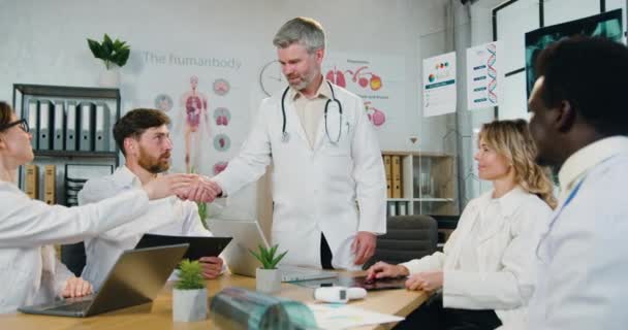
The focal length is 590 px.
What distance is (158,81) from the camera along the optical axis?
4691mm

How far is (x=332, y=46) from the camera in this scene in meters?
5.25

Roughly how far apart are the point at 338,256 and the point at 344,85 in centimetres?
306

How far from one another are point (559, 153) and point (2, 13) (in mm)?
4533

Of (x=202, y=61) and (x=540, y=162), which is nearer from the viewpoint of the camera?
(x=540, y=162)

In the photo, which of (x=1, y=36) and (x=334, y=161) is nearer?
(x=334, y=161)

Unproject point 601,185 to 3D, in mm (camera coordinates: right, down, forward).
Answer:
(430, 30, 876)

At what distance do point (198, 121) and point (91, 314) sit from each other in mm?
3529

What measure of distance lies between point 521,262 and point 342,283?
1.70ft

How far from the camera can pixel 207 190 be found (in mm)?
2328

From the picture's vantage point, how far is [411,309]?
1480mm

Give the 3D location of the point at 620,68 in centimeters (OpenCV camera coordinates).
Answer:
(48, -15, 91)

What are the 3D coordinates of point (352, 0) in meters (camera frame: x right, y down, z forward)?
(0.35, -1.51, 5.37)

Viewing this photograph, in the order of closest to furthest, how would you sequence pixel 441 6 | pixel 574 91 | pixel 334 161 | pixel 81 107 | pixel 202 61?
1. pixel 574 91
2. pixel 334 161
3. pixel 81 107
4. pixel 202 61
5. pixel 441 6

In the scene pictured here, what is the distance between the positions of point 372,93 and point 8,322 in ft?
14.2

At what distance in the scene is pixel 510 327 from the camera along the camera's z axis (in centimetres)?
150

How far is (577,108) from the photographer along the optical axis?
0.95 m

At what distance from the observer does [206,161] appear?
477 cm

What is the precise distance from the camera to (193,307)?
125cm

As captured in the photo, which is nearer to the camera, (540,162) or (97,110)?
(540,162)

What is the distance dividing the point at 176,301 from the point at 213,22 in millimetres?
3974

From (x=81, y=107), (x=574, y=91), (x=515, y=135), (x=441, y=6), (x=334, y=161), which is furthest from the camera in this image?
(x=441, y=6)

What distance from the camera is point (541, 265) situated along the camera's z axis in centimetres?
105
